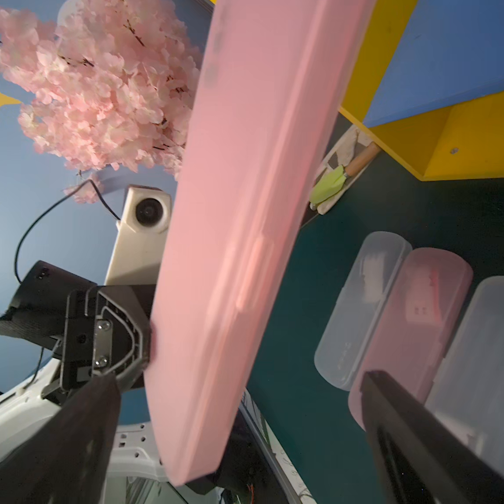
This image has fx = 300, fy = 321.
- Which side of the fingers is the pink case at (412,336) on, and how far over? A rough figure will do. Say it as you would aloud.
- right twenty centimetres
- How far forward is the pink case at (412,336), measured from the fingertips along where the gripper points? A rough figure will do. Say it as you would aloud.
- nineteen centimetres
